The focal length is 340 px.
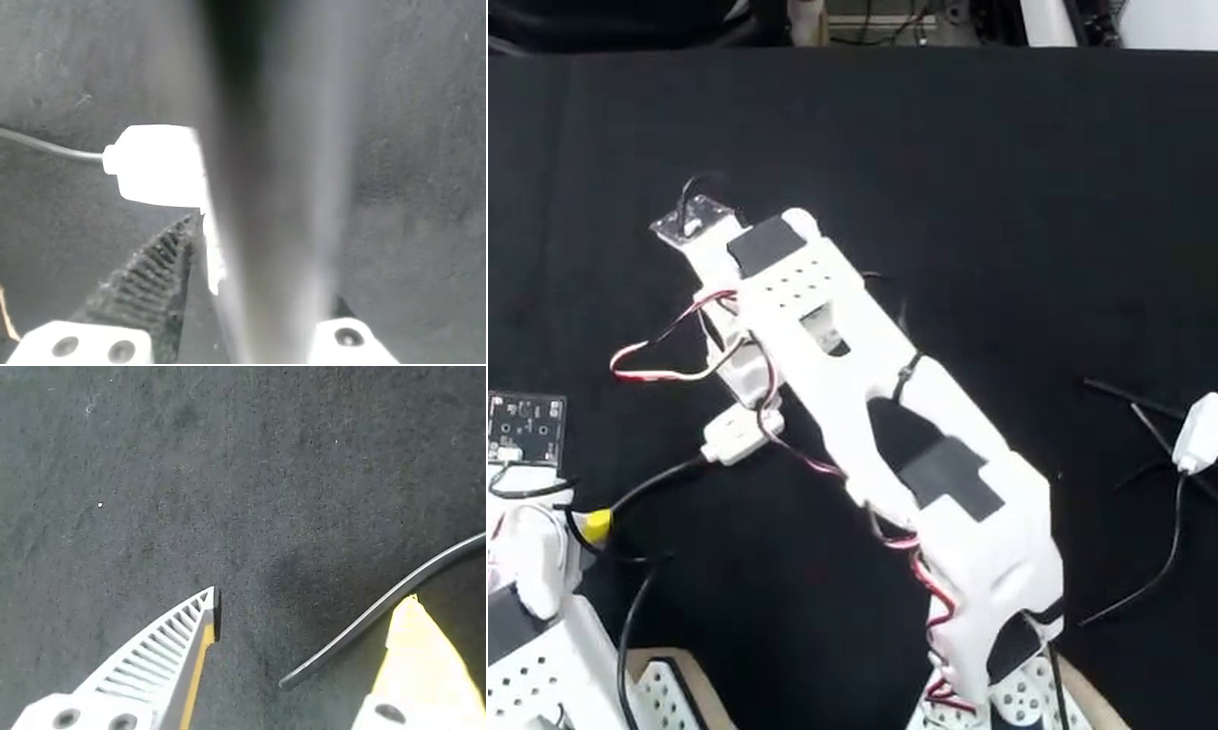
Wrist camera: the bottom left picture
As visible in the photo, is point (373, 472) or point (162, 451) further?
point (162, 451)

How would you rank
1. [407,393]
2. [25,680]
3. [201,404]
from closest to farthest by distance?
[407,393] < [201,404] < [25,680]

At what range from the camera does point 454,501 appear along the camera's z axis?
0.418 feet

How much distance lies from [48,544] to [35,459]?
0.048 m

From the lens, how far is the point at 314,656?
5.57 inches

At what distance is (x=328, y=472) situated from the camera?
14.2 centimetres

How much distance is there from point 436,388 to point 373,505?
0.160 ft

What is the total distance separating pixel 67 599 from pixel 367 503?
0.153m

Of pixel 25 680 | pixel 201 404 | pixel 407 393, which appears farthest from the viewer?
pixel 25 680

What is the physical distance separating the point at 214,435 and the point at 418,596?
0.354 ft

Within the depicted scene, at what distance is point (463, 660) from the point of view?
4.92 inches

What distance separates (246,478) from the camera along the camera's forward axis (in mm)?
153

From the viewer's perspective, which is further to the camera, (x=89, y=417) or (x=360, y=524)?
(x=89, y=417)

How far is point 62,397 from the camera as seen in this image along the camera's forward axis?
0.613 feet

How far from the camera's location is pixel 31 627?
0.616 feet

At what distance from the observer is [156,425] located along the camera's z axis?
6.62 inches

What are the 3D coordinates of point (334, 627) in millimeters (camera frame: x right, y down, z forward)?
(40, 34, 140)

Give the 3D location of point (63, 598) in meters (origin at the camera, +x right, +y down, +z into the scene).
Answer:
(-0.090, 0.029, 0.182)

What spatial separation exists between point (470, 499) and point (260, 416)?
8.8 centimetres

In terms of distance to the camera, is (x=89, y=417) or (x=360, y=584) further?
(x=89, y=417)

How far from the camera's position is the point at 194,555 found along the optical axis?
0.160m

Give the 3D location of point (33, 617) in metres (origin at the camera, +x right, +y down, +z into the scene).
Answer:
(-0.109, 0.040, 0.188)

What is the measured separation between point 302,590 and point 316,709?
48 mm
